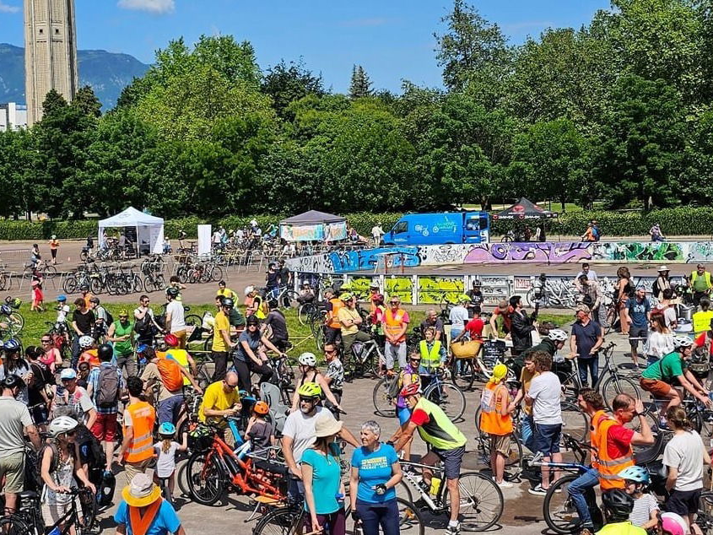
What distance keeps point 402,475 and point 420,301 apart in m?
19.1

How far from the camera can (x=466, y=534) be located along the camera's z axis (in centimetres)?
959

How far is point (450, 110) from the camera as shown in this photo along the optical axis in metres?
63.4

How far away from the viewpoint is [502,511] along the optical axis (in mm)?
9970

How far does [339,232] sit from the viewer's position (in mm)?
45157

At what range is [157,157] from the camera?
68.8 metres

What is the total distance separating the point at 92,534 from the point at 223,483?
155 centimetres

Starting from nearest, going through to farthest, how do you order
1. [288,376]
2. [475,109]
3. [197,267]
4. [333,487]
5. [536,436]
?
[333,487], [536,436], [288,376], [197,267], [475,109]

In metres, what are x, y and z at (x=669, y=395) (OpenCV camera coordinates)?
(3.70, 1.51, 11.19)

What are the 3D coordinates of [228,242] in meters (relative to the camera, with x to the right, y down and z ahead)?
(-6.89, -1.34, 49.94)

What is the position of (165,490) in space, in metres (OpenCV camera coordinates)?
(-2.08, 2.43, 10.09)

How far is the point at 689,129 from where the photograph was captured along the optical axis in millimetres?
60479

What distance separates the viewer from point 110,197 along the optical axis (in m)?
68.9

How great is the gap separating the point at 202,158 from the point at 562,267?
34394mm

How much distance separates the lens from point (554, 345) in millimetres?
14063

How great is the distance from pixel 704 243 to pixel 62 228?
48604 mm

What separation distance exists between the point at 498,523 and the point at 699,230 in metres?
49.8

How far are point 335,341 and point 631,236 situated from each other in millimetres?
42579

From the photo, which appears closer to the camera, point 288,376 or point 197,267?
point 288,376

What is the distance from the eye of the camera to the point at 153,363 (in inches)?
485

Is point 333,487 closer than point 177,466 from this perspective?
Yes

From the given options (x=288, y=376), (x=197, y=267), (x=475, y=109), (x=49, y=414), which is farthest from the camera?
(x=475, y=109)

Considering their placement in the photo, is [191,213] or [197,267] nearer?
[197,267]
